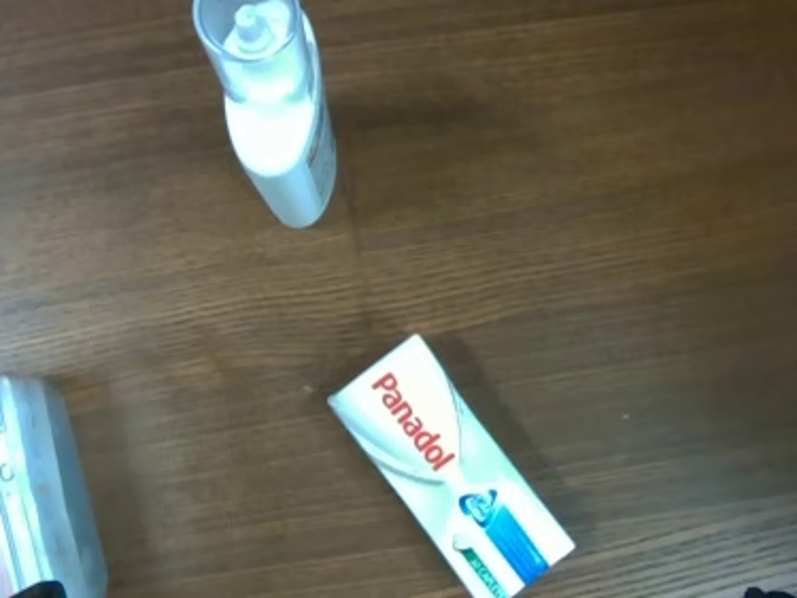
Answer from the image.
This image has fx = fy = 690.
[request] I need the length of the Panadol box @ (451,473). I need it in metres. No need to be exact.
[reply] Probably 0.12 m.
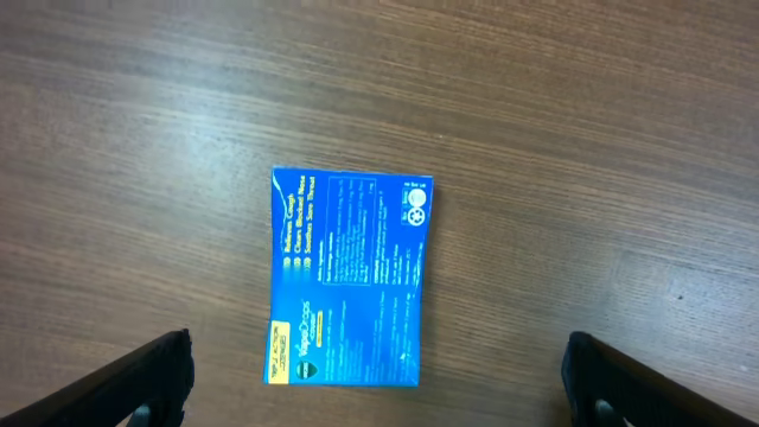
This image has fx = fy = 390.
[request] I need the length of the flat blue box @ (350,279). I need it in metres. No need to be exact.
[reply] Probably 0.11 m.
